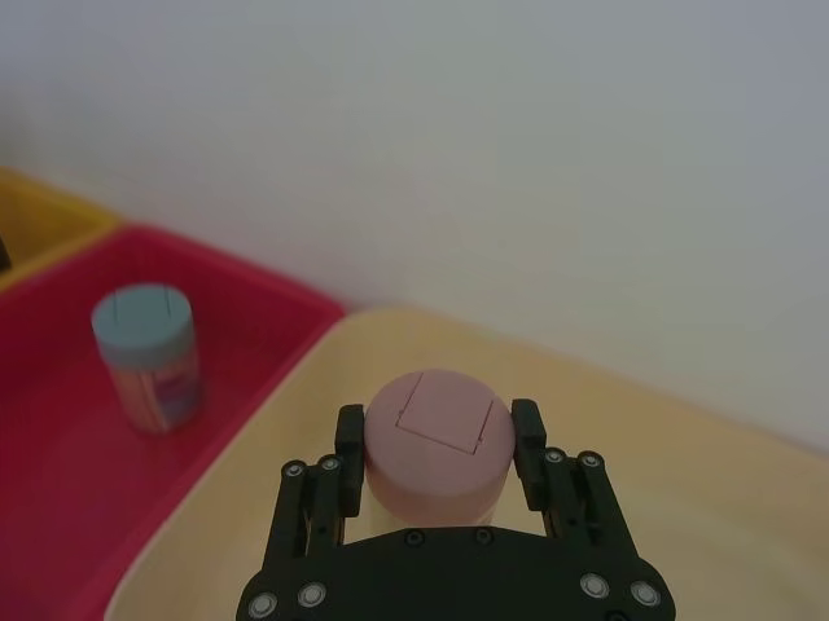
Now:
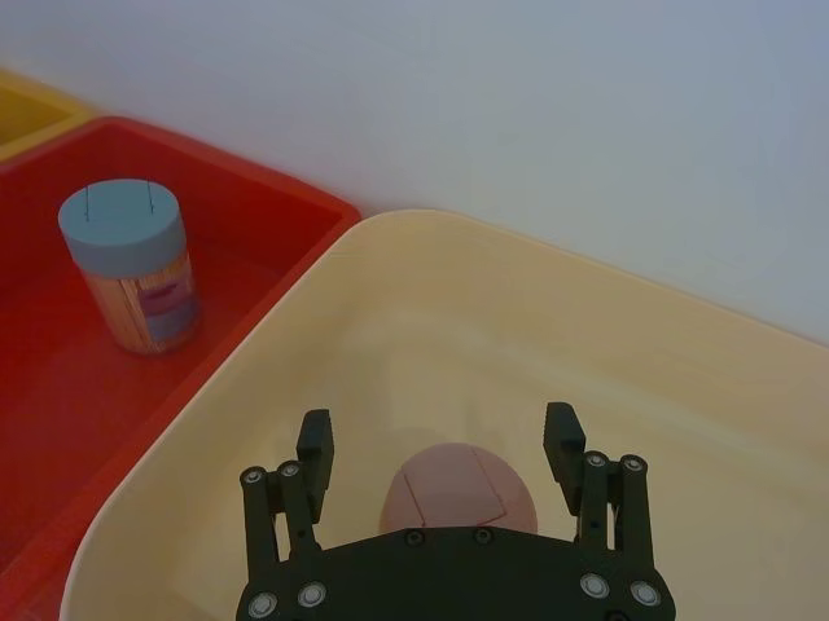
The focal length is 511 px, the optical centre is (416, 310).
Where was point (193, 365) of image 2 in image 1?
[197, 443]
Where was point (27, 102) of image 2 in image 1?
[64, 215]
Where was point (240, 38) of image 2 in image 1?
[246, 168]
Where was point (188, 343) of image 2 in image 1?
[193, 423]
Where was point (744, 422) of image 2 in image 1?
[682, 489]
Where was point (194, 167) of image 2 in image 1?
[204, 270]
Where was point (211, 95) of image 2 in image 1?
[220, 210]
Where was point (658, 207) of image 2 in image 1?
[590, 307]
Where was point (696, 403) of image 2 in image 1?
[640, 472]
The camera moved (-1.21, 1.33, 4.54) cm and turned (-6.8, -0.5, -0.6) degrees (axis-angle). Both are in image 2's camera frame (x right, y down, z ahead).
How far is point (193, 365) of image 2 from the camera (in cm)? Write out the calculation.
In image 1: (197, 443)
Lens distortion: small
With the camera's turn undone = (197, 443) rotated by (6.8, 0.5, 0.6) degrees = (206, 377)
Shift in x = 206 - 193 = 13 px
Pixels from centre = 206 - 416 = -210 px
Depth = (focal length × move right - pixels from centre × move ahead) / shift = (511 × (-1.21) - (-210) × 4.54) / 13 = (-618.31 - (-953.4)) / 13 = 335.09 / 13 = 25.8 cm
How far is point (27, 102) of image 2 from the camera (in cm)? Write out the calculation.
In image 1: (64, 215)
Lens distortion: small
With the camera's turn undone = (64, 215) rotated by (6.8, 0.5, 0.6) degrees = (61, 148)
Shift in y = 148 - 102 = 46 px
Pixels from centre = 148 - 310 = -162 px
Depth = (focal length × move down - pixels from centre × move ahead) / shift = (511 × 1.33 - (-162) × 4.54) / 46 = (679.63 - (-735.48)) / 46 = 1415.11 / 46 = 30.8 cm
